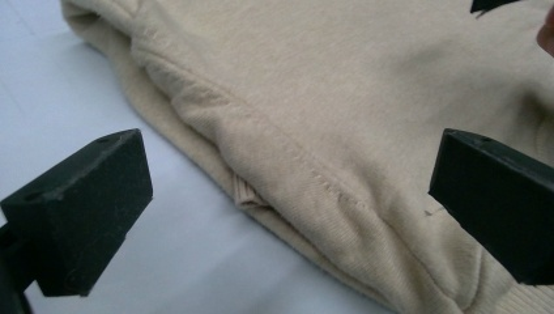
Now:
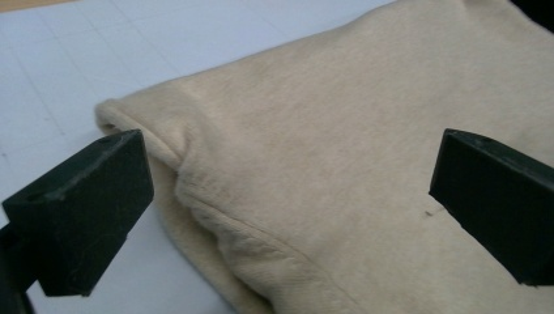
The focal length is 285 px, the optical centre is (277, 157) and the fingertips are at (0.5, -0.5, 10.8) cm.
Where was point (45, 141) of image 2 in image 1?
[15, 37]
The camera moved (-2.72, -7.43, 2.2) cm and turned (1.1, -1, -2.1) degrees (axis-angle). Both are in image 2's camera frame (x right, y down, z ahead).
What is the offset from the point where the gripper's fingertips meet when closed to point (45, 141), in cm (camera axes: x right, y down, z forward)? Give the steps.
Match in image 1: (15, 37)
Lens distortion: small
With the camera's turn undone = (15, 37) rotated by (-1.1, 1, 2.1) degrees = (30, 36)
Disparity in y = 36 - 141 = -105 px
Pixels from centre = 36 - 157 = -121 px
Depth = (focal length * move down - pixels from centre * move ahead) / disparity = (285 * (-7.43) - (-121) * 2.2) / (-105) = (-2117.55 - (-266.2)) / (-105) = -1851.35 / (-105) = 17.6 cm
Right of the camera ~ -14.5 cm
Down from the camera ~ -1.0 cm
From the fingertips = (right, down, depth) - fingertips = (-14.5, -1.0, 17.6) - (0.5, -0.5, 10.8) = (-15.0, -0.5, 6.8) cm
Is that point where the fingertips would close? no
